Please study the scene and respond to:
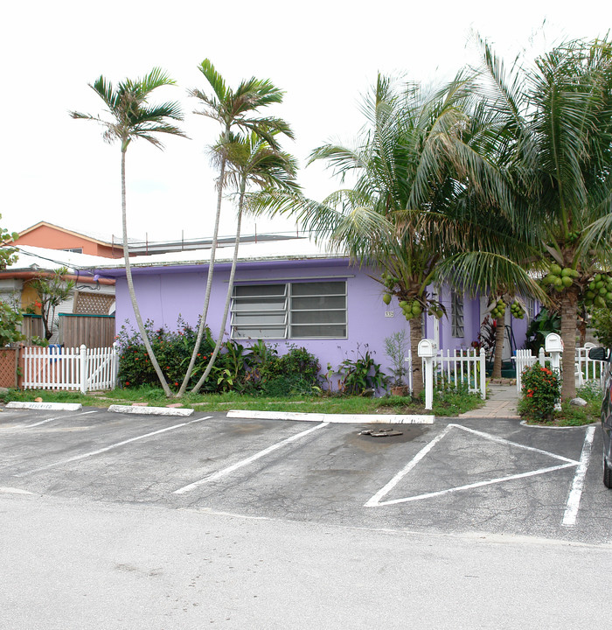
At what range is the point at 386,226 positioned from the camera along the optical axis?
10492 mm

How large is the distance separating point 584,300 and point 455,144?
3.50m

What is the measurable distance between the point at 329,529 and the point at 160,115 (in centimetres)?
985

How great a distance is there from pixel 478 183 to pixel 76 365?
32.6 ft

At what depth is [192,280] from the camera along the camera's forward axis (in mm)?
15711

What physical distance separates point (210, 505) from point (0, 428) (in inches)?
257

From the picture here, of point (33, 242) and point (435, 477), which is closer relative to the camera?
point (435, 477)

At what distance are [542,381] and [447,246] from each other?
2.71 metres

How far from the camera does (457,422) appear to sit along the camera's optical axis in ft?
35.3

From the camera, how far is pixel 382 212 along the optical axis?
38.1ft

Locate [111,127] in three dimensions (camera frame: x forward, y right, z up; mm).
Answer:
(13023, -3896, 3756)

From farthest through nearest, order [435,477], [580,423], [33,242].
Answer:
1. [33,242]
2. [580,423]
3. [435,477]

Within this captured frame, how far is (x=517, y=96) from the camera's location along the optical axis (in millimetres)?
10219

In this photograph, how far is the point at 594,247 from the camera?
398 inches

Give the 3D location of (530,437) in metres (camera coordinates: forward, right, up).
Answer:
(9.44, 3.25, -1.77)

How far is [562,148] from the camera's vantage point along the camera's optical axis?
32.3 ft

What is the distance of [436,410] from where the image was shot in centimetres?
1138

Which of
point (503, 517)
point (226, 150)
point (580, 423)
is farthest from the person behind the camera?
point (226, 150)

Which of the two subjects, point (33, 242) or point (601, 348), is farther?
point (33, 242)

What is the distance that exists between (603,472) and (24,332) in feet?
49.2

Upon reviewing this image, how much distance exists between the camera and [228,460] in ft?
28.5

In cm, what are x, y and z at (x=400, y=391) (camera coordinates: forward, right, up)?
(1302, 190, -153)

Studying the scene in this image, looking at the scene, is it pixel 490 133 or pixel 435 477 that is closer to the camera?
pixel 435 477
